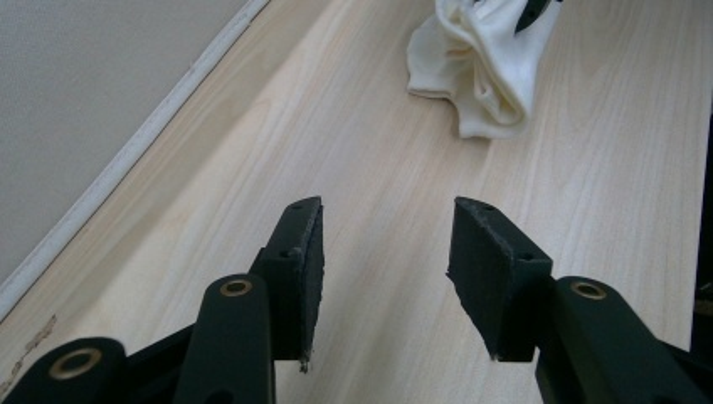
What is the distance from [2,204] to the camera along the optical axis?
5.86 inches

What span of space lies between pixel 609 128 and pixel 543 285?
0.587ft

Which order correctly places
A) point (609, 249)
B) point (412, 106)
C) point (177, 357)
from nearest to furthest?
point (177, 357) < point (609, 249) < point (412, 106)

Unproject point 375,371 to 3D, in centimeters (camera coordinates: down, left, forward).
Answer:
(7.3, -0.8, 15.8)

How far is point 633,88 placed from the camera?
0.704 feet

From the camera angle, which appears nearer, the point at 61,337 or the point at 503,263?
the point at 503,263

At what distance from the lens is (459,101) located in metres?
0.203

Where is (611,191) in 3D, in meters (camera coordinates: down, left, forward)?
(-0.006, -0.133, 0.189)

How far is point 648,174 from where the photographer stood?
193mm

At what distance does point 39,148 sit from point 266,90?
0.112m

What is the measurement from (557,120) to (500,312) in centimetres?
17.1

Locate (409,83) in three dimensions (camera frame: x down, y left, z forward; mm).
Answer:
(-70, -31, 215)

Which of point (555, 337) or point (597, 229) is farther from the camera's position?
point (597, 229)

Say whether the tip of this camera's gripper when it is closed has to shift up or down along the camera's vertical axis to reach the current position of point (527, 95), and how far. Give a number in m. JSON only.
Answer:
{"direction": "up", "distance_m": 0.059}

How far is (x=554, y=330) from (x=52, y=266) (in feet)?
0.705

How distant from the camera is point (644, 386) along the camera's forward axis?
48mm

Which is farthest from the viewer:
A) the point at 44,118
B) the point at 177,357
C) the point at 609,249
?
the point at 609,249

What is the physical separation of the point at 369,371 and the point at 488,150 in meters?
0.128

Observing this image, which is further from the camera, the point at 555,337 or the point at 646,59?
the point at 646,59

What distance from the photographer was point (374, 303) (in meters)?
0.169

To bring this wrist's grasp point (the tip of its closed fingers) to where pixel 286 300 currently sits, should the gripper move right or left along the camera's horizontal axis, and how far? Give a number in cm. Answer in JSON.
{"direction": "left", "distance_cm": 2.4}

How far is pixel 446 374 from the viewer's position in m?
0.157

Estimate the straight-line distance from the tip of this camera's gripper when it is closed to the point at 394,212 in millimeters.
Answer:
73

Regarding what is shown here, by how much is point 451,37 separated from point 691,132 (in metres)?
0.151

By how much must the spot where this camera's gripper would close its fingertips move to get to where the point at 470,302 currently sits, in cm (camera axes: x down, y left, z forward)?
(1.7, -1.9, -2.2)

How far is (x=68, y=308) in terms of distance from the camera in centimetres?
16.9

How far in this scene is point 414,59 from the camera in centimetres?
22.1
